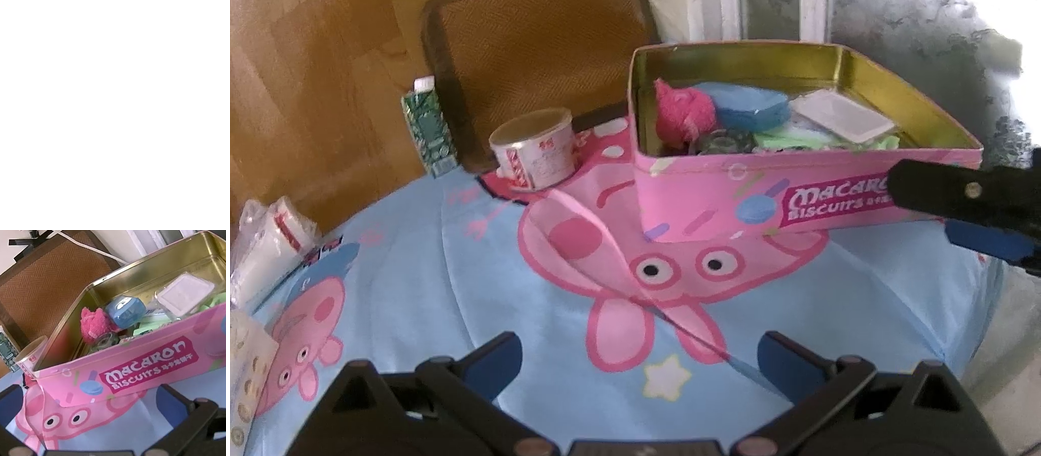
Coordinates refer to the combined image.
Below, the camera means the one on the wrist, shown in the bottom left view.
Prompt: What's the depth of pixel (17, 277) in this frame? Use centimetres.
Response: Looks like 59.1 cm.

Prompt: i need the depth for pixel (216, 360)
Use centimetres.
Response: The depth is 22.0 cm.

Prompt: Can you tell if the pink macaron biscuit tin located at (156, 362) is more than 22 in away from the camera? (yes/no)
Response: No

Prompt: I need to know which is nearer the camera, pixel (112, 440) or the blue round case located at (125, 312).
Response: Pixel (112, 440) is nearer.

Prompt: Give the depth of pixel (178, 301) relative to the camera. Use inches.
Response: 12.1 in or so.

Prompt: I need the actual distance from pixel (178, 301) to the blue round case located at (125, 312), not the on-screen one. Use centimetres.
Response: Roughly 8.1 cm.

